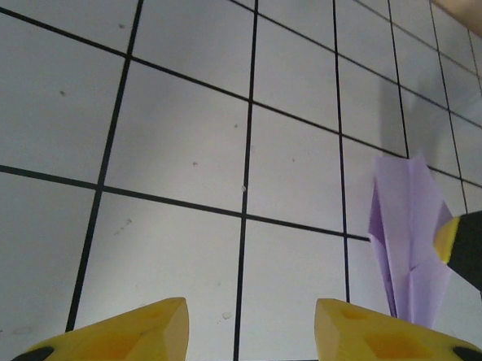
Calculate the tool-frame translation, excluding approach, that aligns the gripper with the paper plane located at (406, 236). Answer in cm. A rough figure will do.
Right by 16 cm, then down by 10 cm.
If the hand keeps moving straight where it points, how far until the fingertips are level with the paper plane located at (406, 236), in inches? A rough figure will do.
About 8 in.
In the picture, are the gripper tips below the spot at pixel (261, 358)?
No.
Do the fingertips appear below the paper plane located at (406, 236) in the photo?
Yes.
